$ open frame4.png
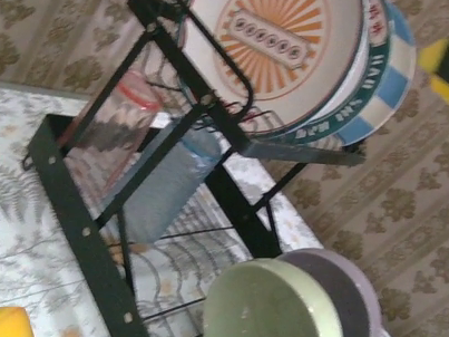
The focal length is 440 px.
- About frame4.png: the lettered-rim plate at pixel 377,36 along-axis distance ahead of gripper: 358 mm
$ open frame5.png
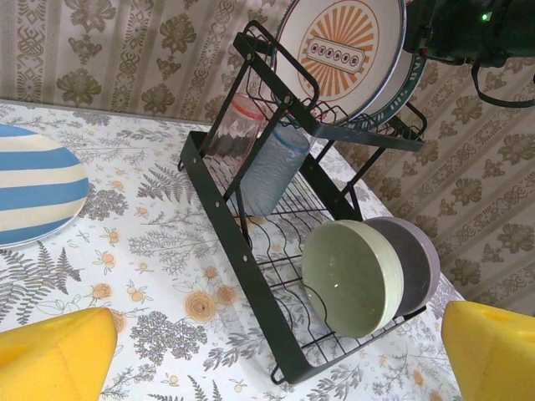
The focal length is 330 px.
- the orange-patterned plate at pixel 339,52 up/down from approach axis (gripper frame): 63 mm up
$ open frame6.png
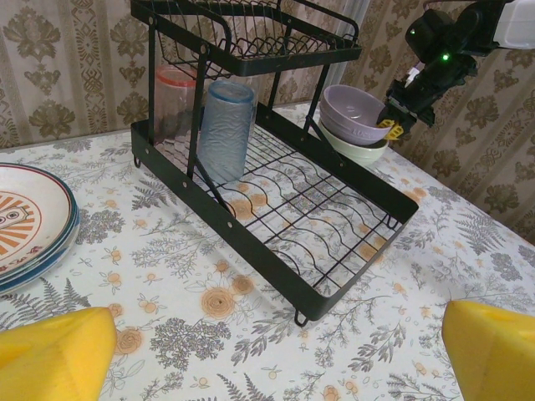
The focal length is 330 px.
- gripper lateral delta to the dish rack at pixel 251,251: 27 mm left
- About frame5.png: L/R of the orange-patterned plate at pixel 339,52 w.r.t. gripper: right
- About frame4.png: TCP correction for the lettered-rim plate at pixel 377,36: 129 mm right / 1 mm up
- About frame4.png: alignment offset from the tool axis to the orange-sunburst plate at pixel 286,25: 41 mm right / 13 mm up
